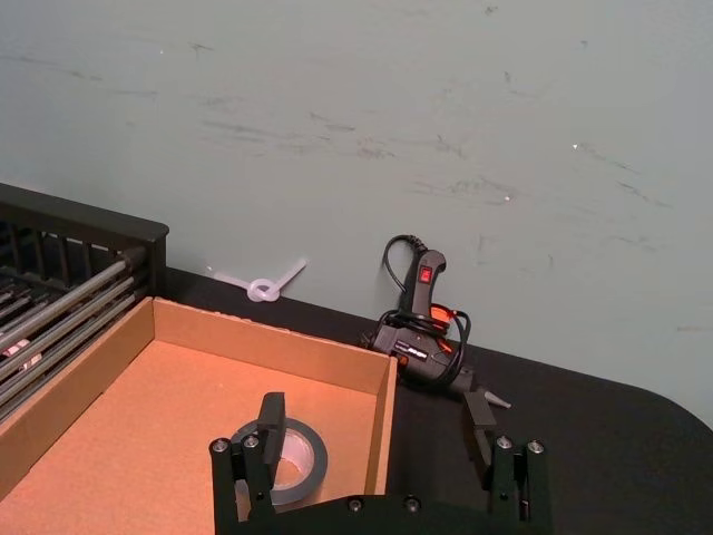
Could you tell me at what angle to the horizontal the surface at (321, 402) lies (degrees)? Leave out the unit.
2
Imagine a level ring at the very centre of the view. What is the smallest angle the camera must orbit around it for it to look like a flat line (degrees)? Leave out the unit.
27
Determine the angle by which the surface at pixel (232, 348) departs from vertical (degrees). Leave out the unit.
3
